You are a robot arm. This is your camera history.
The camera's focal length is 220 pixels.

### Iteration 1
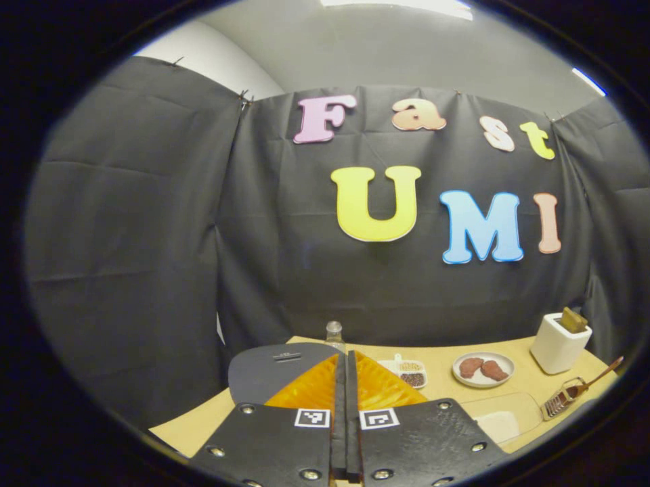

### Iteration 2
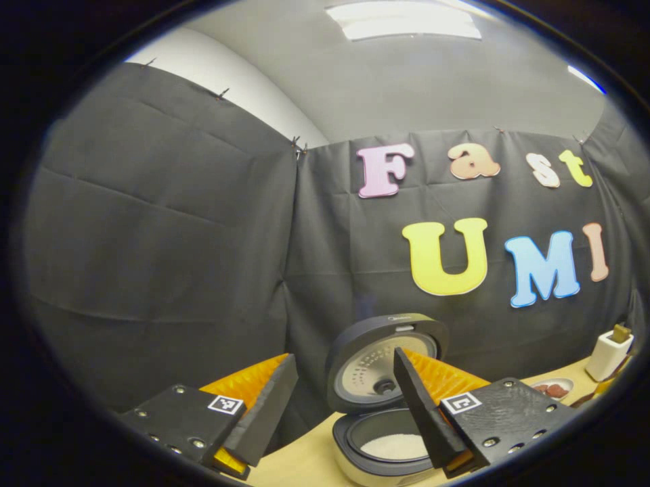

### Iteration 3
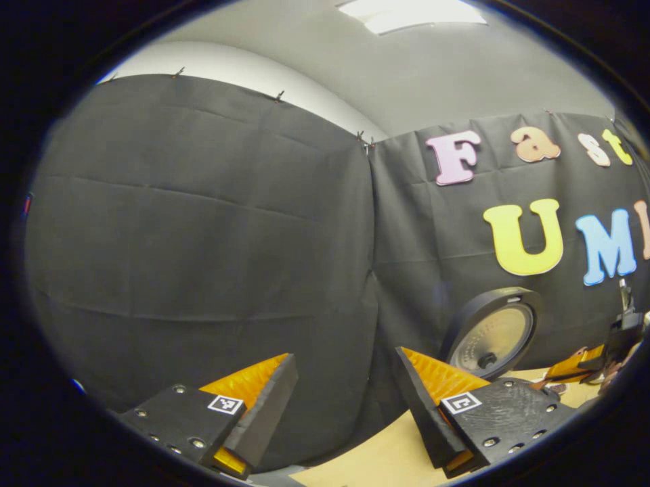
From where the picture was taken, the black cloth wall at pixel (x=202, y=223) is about 0.567 m away.
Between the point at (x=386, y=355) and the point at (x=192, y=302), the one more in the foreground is the point at (x=192, y=302).
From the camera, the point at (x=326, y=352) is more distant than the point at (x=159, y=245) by 0.291 m.
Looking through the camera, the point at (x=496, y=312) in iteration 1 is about 0.610 m away.
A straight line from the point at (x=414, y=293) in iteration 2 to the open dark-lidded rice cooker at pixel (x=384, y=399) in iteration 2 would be 0.513 m long.
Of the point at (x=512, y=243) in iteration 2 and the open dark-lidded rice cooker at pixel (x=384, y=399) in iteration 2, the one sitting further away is the point at (x=512, y=243) in iteration 2.
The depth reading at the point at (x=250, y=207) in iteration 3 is 0.697 m.
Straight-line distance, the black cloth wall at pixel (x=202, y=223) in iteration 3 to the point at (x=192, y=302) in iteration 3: 0.259 m.
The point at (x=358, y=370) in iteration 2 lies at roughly 0.334 m from the camera.
